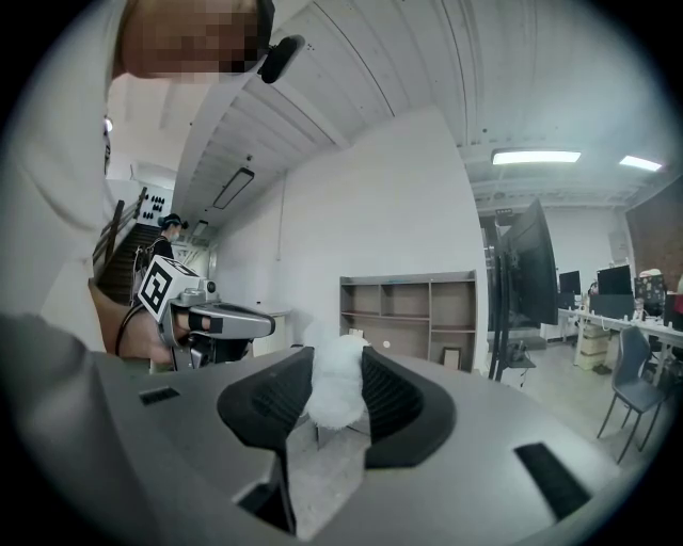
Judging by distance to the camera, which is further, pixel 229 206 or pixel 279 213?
pixel 229 206

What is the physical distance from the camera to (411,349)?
100.3cm

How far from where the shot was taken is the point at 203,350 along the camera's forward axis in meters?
0.183

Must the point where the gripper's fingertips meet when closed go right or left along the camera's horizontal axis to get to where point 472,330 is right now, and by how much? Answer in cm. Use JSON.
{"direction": "right", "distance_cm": 71.6}

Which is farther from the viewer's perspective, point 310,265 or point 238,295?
point 238,295

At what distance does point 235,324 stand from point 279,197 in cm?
234.0

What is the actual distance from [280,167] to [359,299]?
2.143m

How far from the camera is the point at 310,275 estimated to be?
157.6 centimetres

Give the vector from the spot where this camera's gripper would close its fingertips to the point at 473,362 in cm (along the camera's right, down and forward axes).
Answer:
(73.3, 45.9, 57.6)

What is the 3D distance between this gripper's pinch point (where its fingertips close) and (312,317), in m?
1.495

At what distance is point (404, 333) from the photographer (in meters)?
1.043

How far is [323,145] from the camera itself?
5.554 ft

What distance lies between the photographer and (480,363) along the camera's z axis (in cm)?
73.8

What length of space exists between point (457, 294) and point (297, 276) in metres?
1.451

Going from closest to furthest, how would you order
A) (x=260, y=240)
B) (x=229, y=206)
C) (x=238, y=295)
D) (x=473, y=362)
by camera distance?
(x=473, y=362), (x=260, y=240), (x=238, y=295), (x=229, y=206)

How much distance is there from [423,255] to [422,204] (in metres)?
0.380

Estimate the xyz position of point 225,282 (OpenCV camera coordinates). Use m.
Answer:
(-2.475, 0.240, 2.944)

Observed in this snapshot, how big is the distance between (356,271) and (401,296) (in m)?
0.409

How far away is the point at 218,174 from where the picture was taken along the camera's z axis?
73.17 inches

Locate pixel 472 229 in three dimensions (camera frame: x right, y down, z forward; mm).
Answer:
(829, -264, 858)

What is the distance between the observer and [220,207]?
2.193m

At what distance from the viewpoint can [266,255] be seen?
81.75 inches

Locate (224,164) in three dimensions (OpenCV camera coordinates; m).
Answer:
(-1.673, -1.496, 1.717)

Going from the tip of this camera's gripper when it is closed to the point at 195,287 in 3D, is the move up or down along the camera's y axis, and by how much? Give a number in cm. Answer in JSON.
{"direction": "up", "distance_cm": 2.7}

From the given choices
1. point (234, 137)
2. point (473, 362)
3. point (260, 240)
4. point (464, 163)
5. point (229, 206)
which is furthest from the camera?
point (229, 206)

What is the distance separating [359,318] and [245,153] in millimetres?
2382

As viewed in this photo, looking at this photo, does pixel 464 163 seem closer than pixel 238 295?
Yes
